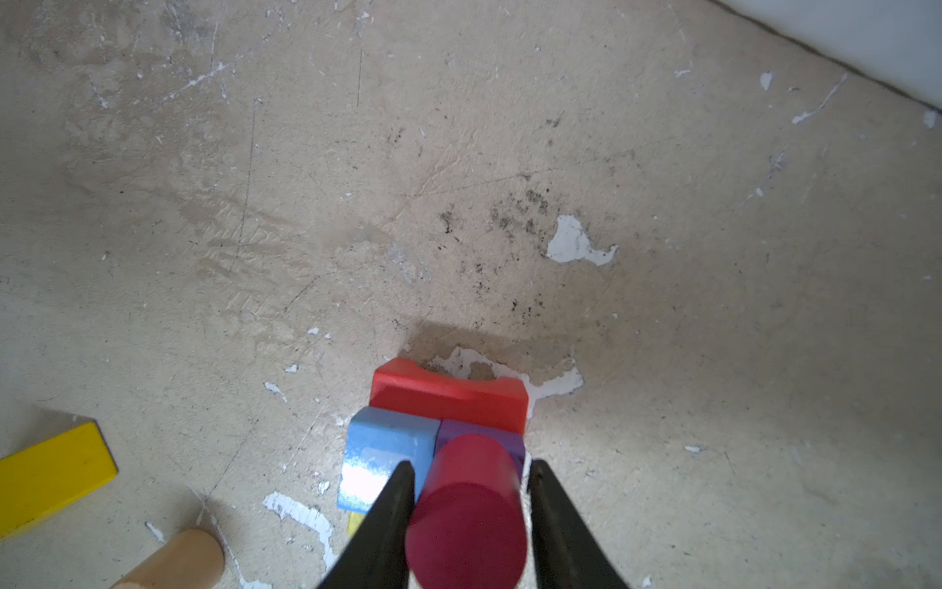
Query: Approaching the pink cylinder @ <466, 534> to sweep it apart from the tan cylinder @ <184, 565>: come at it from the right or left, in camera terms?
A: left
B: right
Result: A
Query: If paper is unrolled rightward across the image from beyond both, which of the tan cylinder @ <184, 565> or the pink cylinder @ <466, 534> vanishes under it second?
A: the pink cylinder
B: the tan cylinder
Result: A
